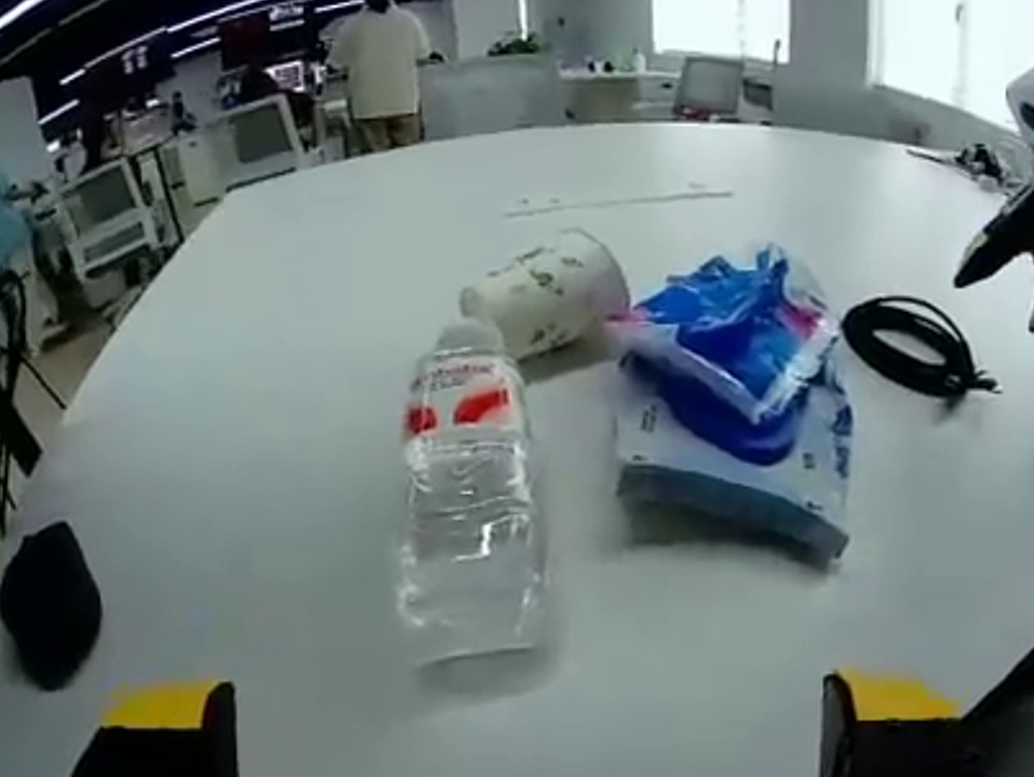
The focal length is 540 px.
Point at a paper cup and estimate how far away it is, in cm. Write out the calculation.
Pixel: (559, 286)
Opposite edges: (519, 255), (571, 341)
Size in pixels = √((571 - 519)² + (341 - 255)²) = 100 px
Actual size ≈ 5.9 cm
Distance from the camera = focal length · actual size / size in pixels = 540 · 5.9 / 100 = 31.9 cm
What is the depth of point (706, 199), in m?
0.576
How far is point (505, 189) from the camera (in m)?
0.634
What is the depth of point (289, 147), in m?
2.025
